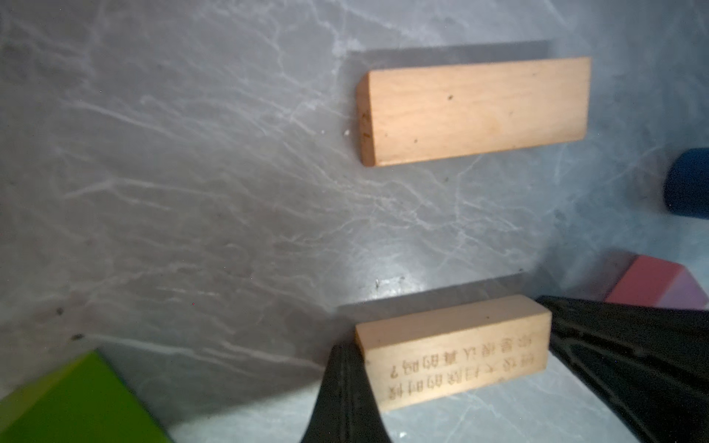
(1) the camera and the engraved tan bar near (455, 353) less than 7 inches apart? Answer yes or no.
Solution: Yes.
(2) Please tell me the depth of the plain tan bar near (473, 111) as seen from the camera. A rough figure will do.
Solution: 3 inches.
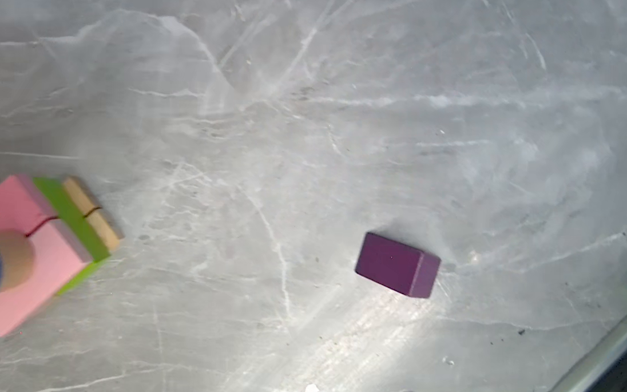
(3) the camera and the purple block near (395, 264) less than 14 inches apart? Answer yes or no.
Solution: Yes.
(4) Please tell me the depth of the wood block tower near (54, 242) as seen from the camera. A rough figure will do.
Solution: 8 inches.
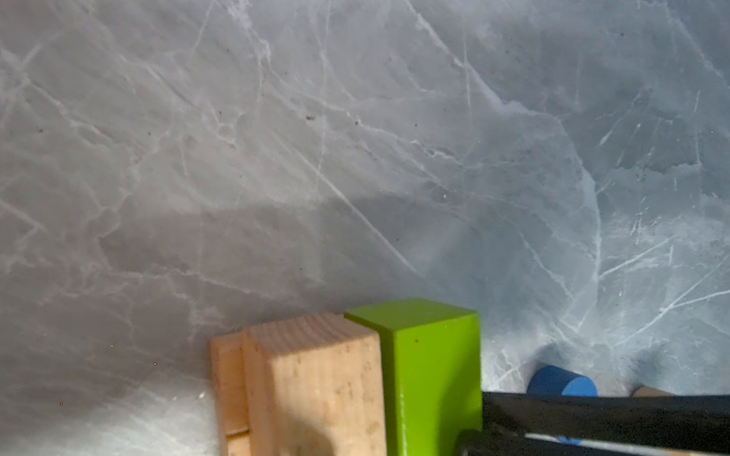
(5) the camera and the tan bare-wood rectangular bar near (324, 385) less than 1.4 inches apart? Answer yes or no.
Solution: No.
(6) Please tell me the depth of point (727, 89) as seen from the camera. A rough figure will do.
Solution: 11 inches.
